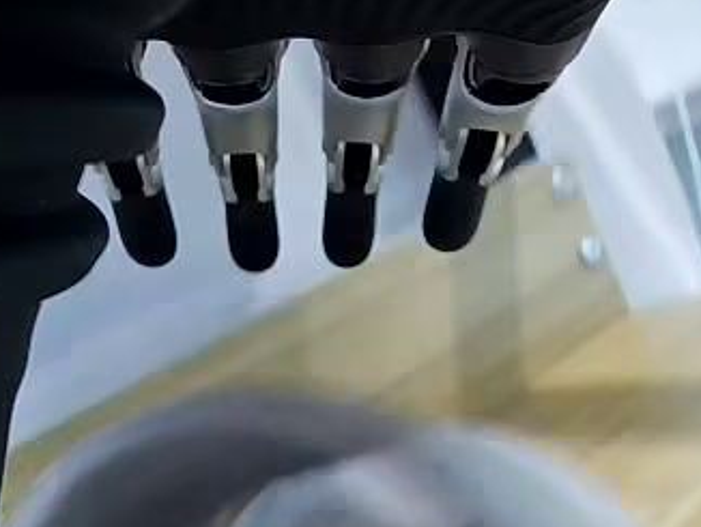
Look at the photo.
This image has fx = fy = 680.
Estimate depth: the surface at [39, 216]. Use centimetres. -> 6.1
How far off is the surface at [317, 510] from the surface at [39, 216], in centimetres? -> 12.4
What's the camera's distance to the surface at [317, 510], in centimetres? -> 16.4
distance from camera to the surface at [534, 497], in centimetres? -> 13.7
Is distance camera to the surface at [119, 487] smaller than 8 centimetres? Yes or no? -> no
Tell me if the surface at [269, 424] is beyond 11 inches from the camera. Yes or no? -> no
